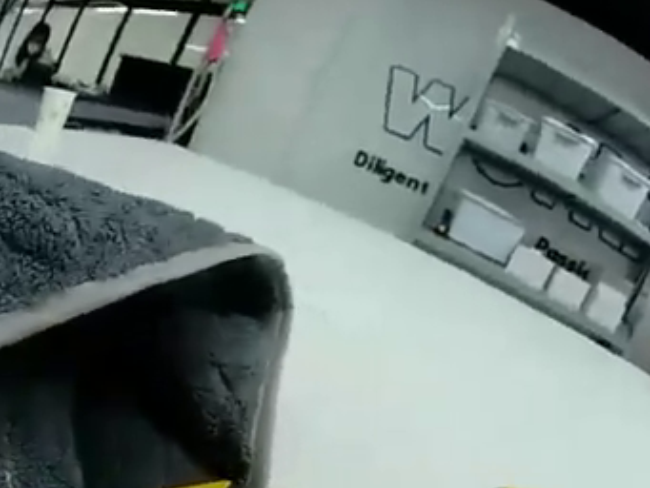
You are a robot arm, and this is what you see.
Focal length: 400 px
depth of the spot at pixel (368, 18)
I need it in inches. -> Roughly 97.9 inches from the viewpoint.
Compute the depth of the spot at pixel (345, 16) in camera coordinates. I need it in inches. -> 98.3 inches, roughly.
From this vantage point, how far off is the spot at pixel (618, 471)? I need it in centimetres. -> It's 22.7 centimetres away.
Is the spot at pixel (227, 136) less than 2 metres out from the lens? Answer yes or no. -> no
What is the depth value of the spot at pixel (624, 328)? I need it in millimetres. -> That's 2059 millimetres.
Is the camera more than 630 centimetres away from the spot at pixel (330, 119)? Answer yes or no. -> no
